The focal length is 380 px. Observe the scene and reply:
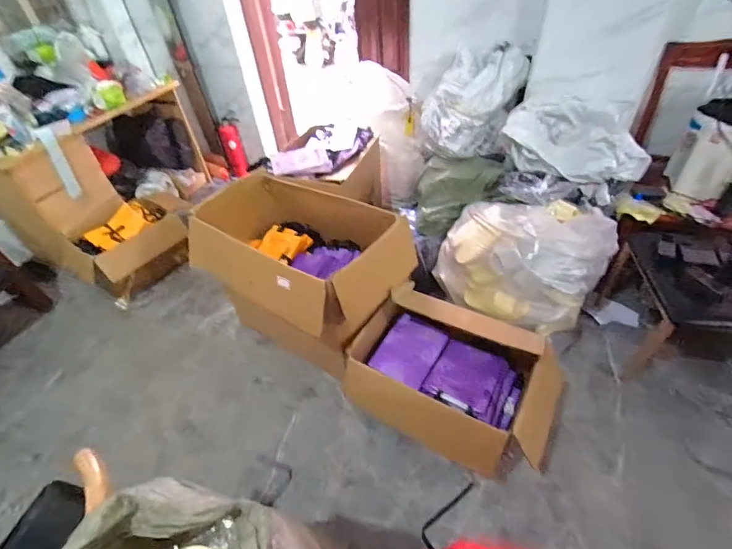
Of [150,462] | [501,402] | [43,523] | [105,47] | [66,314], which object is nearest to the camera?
[43,523]

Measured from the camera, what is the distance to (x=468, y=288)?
1.451m

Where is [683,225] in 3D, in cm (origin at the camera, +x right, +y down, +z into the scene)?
(109.5, -16.7, 129.9)

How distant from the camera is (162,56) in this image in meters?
2.296

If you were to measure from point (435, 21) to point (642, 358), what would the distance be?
1534 millimetres

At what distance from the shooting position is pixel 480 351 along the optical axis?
4.113 ft

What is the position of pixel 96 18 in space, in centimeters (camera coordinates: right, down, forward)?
(-147.2, -139.5, 205.4)

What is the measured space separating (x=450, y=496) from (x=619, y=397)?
685mm

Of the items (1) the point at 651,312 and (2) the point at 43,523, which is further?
(1) the point at 651,312

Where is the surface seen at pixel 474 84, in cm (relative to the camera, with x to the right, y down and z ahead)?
(44.3, -77.5, 153.6)

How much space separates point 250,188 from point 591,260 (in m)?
1.329

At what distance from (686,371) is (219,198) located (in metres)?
1.874

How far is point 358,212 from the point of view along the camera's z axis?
177.2cm

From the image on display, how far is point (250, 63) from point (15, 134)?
1.196 m

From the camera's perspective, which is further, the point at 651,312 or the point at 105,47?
the point at 105,47

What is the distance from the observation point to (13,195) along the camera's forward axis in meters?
1.709

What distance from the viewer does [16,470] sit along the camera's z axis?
1.313m

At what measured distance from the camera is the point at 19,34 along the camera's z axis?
6.299 ft

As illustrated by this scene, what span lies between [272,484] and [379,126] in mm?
1631

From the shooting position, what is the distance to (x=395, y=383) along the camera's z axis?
1351mm

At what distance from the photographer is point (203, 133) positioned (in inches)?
101.31

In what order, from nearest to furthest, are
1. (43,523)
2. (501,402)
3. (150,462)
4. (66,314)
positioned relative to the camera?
1. (43,523)
2. (501,402)
3. (150,462)
4. (66,314)

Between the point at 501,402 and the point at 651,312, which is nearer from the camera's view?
the point at 501,402
